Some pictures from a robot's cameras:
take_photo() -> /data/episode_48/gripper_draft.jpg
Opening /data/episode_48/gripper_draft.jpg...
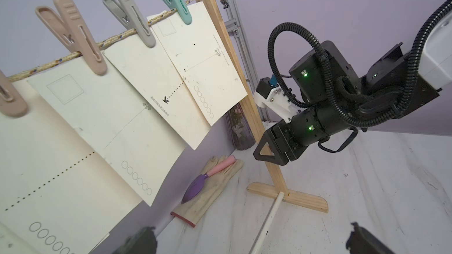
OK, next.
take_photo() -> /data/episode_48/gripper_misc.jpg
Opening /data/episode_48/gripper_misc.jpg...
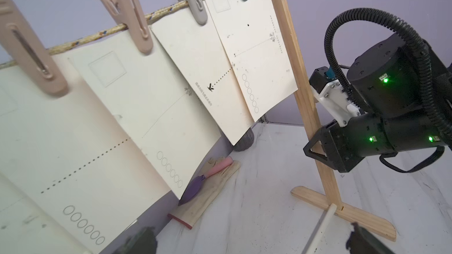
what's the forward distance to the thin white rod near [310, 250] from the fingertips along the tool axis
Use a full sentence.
The approach-axis offset between the TCP and the thin white rod near [310, 250] is 182 mm.
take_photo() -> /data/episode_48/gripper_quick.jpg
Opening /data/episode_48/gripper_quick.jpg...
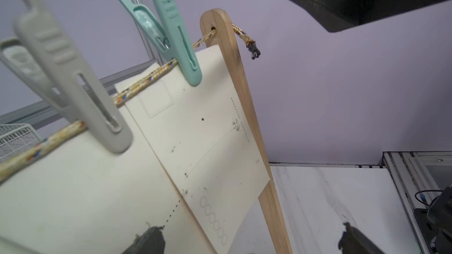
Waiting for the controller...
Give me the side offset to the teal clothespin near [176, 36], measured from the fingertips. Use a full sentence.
The horizontal offset in the image from the tool tip to the teal clothespin near [176, 36] is 51 mm left.
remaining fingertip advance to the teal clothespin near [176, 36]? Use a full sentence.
In the pointing direction, the distance still to close between the jaws and the teal clothespin near [176, 36] is 76 mm.
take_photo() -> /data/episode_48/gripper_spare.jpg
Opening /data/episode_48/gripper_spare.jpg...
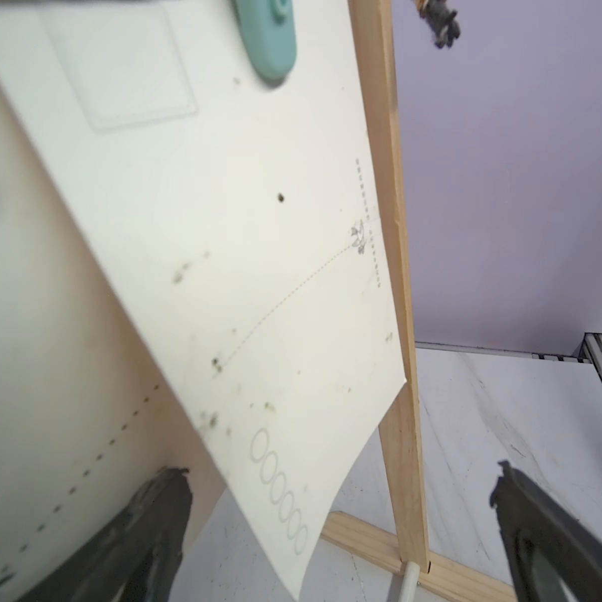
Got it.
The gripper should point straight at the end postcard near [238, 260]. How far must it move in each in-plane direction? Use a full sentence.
For the TCP to aim directly at the end postcard near [238, 260], the required in-plane correction is 29 mm left and 55 mm up.
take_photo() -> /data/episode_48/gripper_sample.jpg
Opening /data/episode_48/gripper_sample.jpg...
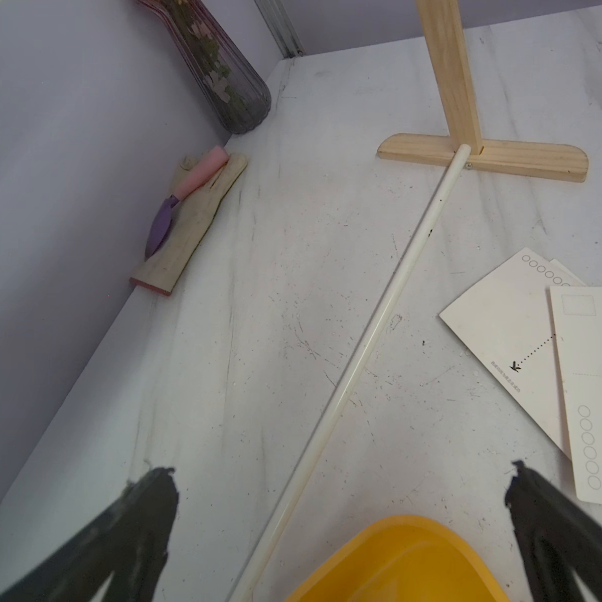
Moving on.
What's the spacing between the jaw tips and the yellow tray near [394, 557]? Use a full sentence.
The yellow tray near [394, 557] lies roughly 189 mm from the fingertips.
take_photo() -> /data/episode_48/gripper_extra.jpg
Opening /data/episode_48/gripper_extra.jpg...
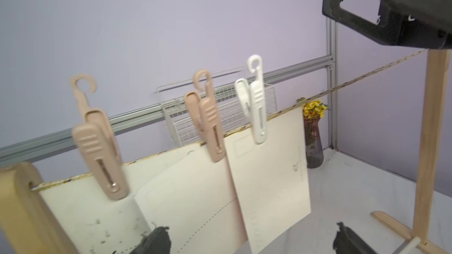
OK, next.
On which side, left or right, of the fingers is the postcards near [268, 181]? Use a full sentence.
The lateral correction needed for the postcards near [268, 181] is to the right.
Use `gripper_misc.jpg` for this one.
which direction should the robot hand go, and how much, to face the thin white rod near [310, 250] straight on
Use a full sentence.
Pointing the fingers straight at the thin white rod near [310, 250] calls for a shift of 110 mm right and 295 mm down.
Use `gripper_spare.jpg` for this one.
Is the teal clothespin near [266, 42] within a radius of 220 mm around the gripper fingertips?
Yes.
